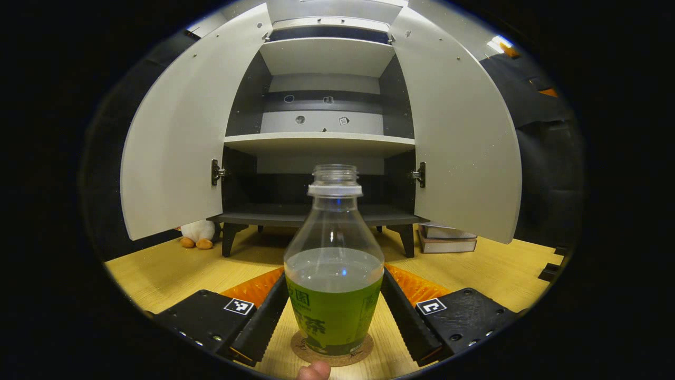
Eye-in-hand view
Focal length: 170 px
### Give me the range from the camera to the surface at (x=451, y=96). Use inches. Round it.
8

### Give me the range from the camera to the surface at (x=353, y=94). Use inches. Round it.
22

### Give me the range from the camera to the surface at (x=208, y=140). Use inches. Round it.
9

